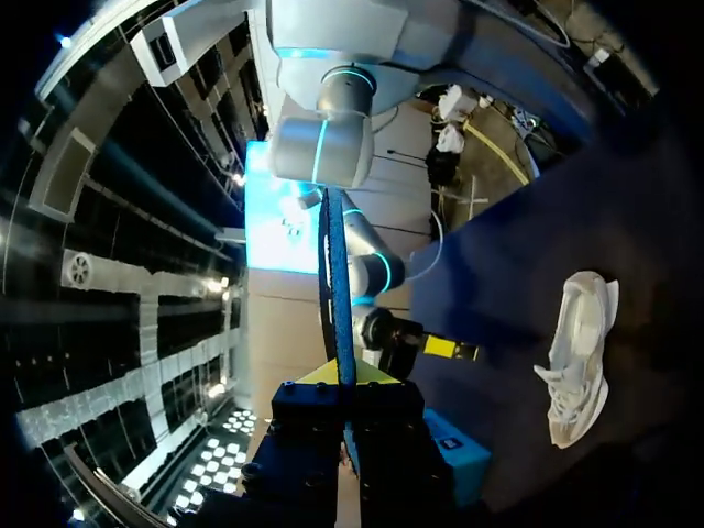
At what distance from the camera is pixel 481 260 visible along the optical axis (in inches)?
23.09

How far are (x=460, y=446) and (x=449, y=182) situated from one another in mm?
2377

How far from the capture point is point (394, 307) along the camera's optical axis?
2263 millimetres

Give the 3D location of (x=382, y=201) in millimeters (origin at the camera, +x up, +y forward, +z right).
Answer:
(696, 2315, 329)

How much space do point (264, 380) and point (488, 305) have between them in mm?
2440

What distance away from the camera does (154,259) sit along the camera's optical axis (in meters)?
3.04

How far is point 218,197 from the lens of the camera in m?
4.64

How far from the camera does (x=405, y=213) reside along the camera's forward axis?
2.34 m

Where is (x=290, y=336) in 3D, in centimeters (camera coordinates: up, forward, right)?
(-68.3, 226.4, -60.7)

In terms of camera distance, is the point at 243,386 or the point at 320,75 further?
the point at 243,386

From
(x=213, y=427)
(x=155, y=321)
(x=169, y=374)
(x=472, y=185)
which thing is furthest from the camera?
(x=213, y=427)

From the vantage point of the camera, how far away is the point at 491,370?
46.6 cm

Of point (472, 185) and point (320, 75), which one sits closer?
point (320, 75)

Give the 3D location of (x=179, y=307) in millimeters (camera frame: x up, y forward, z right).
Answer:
(-774, 3766, -3465)

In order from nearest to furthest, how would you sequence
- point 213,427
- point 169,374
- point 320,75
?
point 320,75 → point 169,374 → point 213,427

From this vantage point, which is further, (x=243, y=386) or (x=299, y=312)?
(x=243, y=386)

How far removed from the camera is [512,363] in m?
0.40

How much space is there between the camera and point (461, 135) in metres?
1.88

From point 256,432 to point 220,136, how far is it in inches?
220.86

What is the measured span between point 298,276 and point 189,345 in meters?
3.95

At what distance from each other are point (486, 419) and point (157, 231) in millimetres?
4701

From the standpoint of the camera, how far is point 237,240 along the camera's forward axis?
497.0cm

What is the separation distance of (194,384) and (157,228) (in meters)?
3.62
